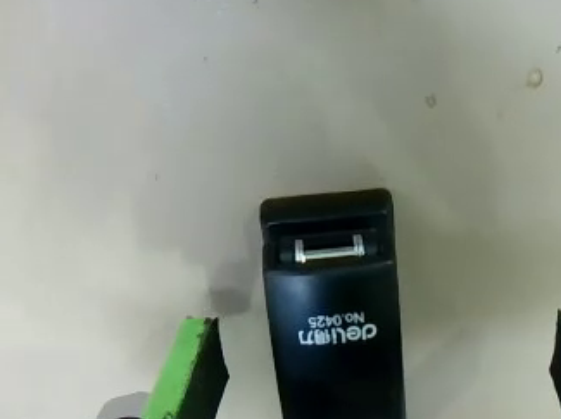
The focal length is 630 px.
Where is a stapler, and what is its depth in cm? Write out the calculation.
Pixel: (334, 368)
Edge pixels: (275, 367), (400, 357)
Size in pixels = √((400 − 275)² + (367 − 357)²) = 125 px
Physical size ≈ 2.4 cm
Distance = focal length × physical size / size in pixels = 630 × 2.4 / 125 = 12.1 cm
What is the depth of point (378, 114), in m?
0.133
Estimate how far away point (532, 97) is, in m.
0.130
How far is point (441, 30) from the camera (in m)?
0.126
